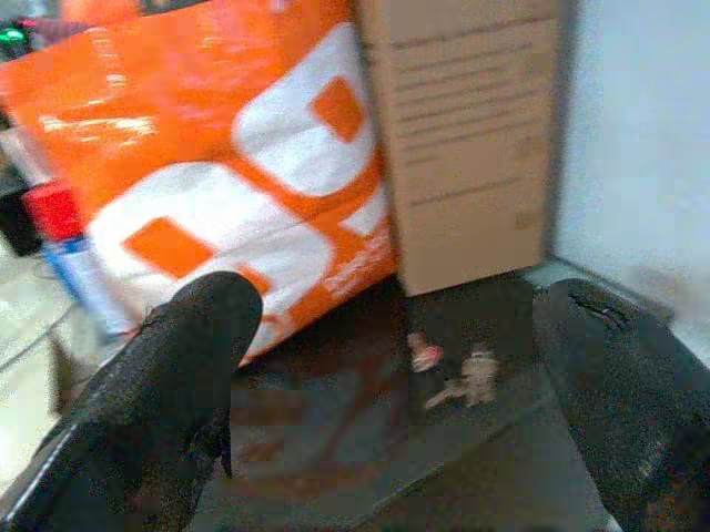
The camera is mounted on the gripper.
- For this photo, is the spot at pixel (179,333) or the cardboard box at (467,134) closer to the camera?
- the spot at pixel (179,333)
- I'd like to know the distance between the cardboard box at (467,134) and the spot at (460,381). I need it in cm.
- ~23.1 centimeters
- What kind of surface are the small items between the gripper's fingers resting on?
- They are resting on a dark, flat surface.
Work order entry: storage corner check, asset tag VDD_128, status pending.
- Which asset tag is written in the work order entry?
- VDD_128
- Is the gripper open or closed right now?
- It's open.
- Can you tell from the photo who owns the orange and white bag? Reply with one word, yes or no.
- No
- Compute the depth of the spot at (460,381) in camera coordinates. I need it in cm.
- ~41.2 centimeters
